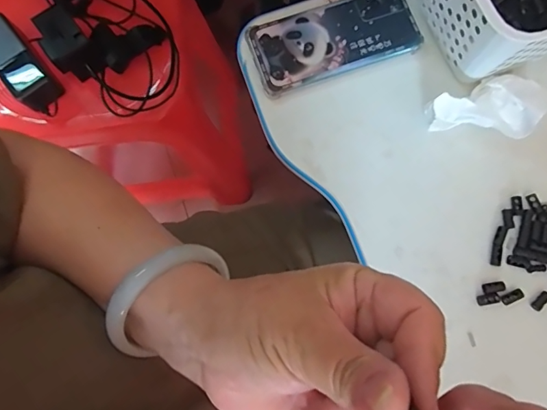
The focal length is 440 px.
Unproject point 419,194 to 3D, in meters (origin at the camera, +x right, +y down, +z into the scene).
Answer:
(0.141, -0.011, 0.417)

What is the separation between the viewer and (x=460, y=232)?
408 millimetres

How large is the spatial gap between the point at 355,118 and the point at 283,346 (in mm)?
304

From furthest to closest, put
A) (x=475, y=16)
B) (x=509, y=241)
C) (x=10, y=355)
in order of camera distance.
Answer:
(x=509, y=241) > (x=475, y=16) > (x=10, y=355)

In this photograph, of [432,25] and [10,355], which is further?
[432,25]

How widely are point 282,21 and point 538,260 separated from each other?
0.335m

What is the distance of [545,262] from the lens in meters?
0.397

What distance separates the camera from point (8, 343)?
0.204 metres

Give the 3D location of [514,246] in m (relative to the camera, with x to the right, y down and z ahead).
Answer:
(0.222, 0.037, 0.400)

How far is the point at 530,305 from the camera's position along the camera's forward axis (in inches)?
15.44

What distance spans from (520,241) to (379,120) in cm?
17.3

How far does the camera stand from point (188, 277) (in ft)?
0.729

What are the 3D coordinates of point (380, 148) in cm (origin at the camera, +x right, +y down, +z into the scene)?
(10.6, -5.6, 42.4)

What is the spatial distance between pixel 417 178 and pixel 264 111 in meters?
0.163

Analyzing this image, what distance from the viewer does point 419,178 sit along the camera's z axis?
419 mm

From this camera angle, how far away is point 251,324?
0.181m

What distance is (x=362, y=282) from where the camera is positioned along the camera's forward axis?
7.42 inches

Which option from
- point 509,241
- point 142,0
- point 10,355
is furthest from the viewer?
point 142,0

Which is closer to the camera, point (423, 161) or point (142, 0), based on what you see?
point (423, 161)

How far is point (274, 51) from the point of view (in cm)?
42.9

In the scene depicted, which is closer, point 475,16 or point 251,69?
point 475,16

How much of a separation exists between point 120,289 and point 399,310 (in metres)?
0.136

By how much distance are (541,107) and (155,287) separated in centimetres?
37.4
